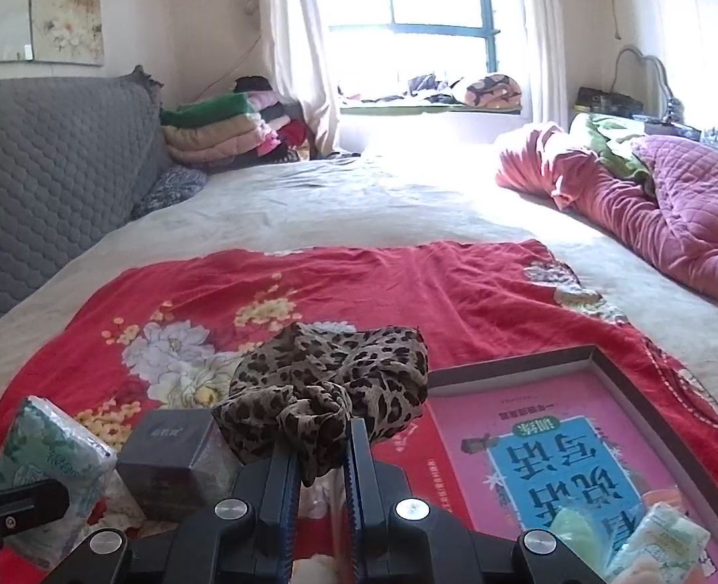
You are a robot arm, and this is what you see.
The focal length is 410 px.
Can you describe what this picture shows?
A black gripper works above a bed spread with a red floral cloth, with a dark box, small plastic packets and a dark-rimmed tray nearby, and folded bedding and a bright window in the background.

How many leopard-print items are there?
There is one leopard-print item.

Next: point (96, 479) or point (471, 320), which is closer to the camera?
Point (96, 479).

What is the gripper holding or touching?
A leopard-print fabric scrunchie.

Find the depth of the red floral blanket @ (267, 293).
62.2 centimetres.

